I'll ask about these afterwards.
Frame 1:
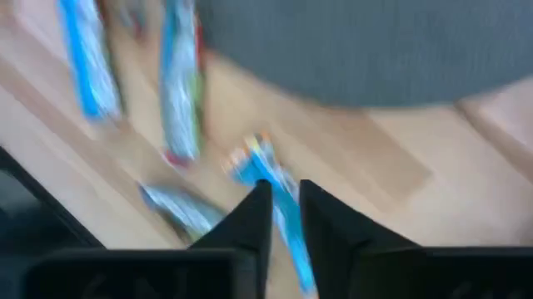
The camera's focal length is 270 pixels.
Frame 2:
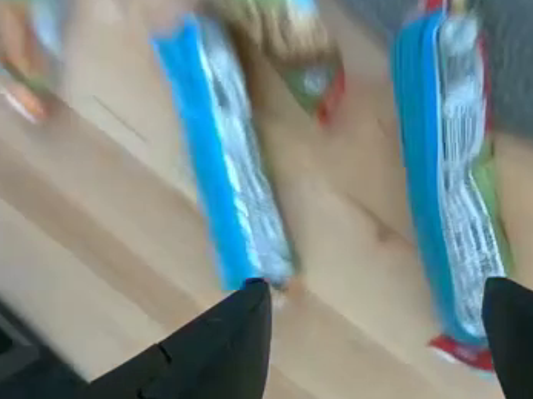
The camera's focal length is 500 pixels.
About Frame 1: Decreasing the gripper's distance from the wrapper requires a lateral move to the left.
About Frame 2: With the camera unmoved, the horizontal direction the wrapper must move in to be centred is left.
